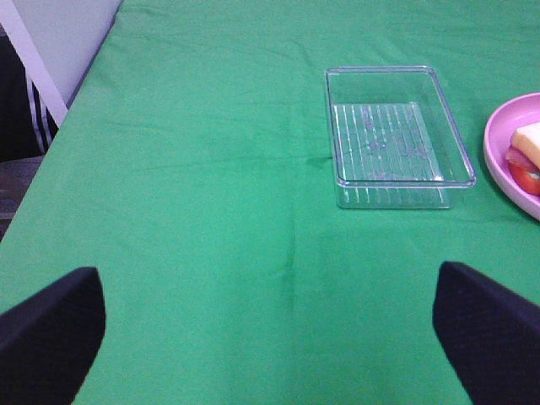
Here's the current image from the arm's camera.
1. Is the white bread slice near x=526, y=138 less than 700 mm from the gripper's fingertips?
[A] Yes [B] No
[A] Yes
